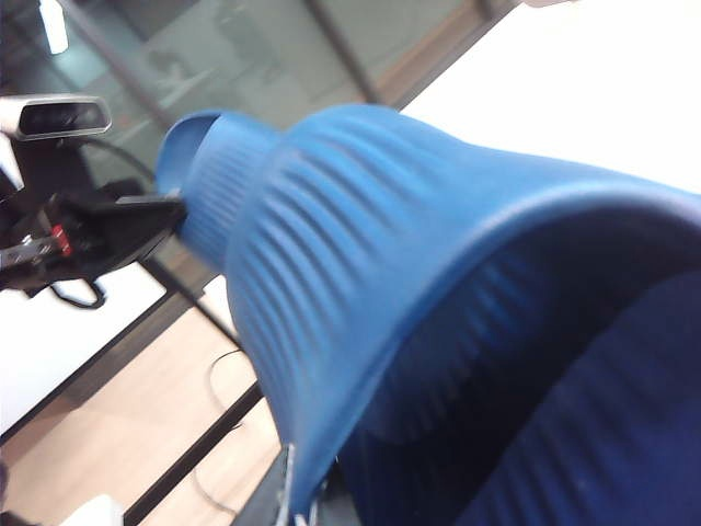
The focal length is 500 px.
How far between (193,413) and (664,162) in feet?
6.727

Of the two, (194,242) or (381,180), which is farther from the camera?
(194,242)

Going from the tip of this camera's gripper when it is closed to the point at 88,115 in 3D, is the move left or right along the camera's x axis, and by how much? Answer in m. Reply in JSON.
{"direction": "left", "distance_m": 0.186}

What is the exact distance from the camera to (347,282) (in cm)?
9.5

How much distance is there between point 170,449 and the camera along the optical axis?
2.002 m

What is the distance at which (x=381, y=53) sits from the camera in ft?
10.858

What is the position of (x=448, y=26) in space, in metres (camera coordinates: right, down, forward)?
(0.632, -1.615, 3.446)

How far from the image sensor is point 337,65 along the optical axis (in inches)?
126.43

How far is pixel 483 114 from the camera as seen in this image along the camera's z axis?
708 mm

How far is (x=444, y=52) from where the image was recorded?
137.60 inches

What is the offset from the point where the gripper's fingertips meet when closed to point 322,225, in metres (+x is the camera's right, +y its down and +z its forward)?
(0.001, -0.045, 0.014)

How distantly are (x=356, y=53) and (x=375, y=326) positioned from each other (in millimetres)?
3437

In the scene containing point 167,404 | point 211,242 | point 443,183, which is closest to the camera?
point 443,183

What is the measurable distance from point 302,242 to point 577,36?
76.1 cm

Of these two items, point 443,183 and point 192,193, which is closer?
point 443,183

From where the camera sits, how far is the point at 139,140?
2.818m

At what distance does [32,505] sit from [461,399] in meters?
2.786

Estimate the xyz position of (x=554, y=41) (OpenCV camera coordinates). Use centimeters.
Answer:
(29.7, -33.1, 75.1)

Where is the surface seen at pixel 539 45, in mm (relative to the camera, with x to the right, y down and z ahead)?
(282, -334, 774)

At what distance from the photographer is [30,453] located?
2666 mm

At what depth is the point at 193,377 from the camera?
7.559 feet

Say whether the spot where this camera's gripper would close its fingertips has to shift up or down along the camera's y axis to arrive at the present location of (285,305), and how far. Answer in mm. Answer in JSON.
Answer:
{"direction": "up", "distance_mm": 28}

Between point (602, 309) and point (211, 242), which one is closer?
point (602, 309)

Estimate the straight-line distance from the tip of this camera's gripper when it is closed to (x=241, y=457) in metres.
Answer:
1.777

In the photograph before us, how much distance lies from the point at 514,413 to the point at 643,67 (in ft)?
1.784

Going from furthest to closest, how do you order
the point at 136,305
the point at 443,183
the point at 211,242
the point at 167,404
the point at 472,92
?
the point at 167,404
the point at 136,305
the point at 472,92
the point at 211,242
the point at 443,183

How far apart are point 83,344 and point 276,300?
115.7 centimetres
